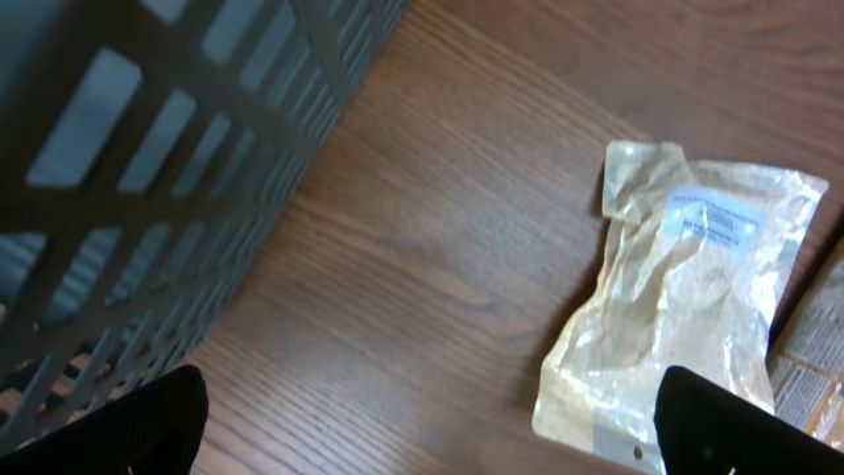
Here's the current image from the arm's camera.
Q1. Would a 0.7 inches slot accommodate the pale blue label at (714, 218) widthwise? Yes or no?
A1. No.

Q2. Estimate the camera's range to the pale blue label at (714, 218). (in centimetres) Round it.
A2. Approximately 28 centimetres.

